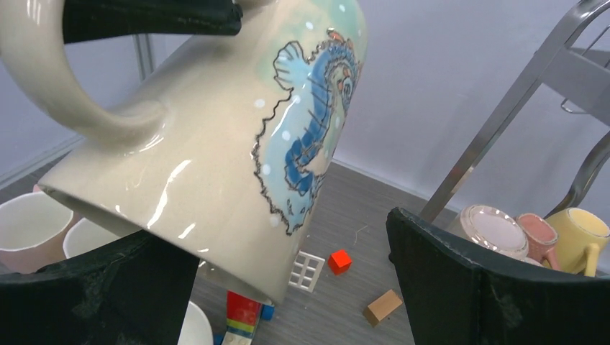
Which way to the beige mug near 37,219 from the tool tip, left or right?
Left.
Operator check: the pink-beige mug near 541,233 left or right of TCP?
Right.
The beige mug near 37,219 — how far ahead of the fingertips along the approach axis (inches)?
4.2 inches.
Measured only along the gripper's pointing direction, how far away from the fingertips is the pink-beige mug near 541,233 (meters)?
0.119 meters.
